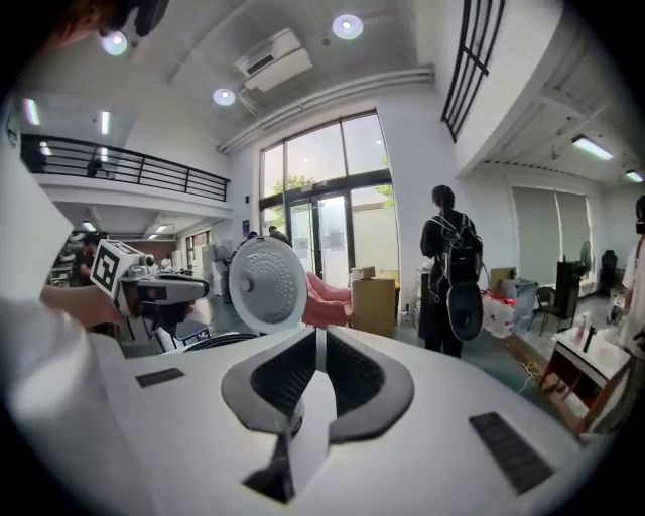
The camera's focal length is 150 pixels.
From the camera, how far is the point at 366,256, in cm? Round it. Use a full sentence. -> From where the picture was taken, the point at 366,256 is about 302cm away.
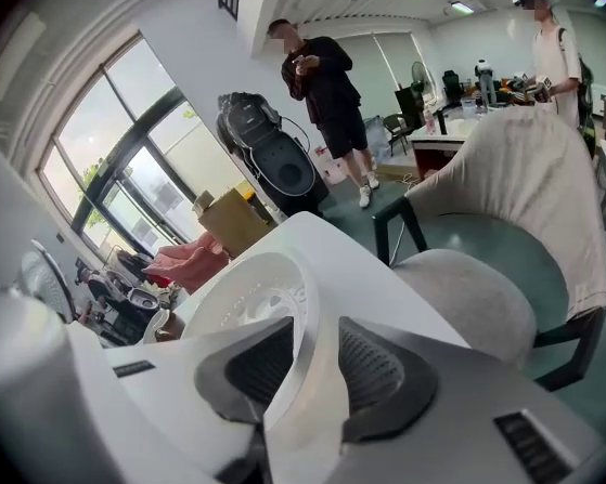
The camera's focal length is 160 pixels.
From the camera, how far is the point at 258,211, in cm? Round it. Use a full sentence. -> From where the picture was taken, the point at 258,211 is about 248cm away.
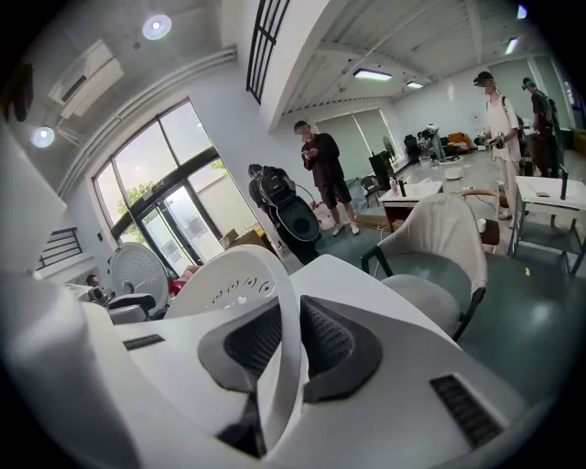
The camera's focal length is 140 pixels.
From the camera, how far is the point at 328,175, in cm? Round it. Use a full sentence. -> From where the picture was taken, the point at 328,175 is about 169cm away.
